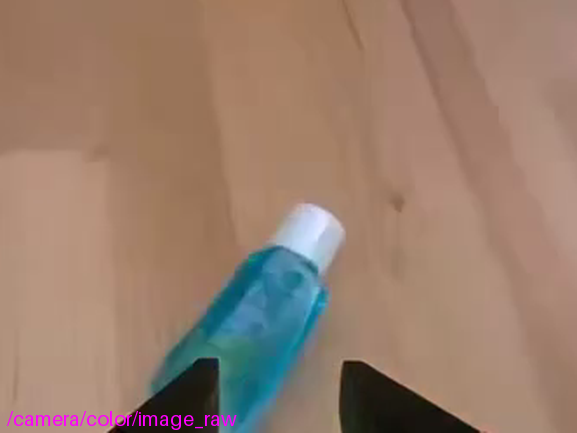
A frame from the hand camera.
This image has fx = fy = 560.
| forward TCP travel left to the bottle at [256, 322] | 0.073 m |
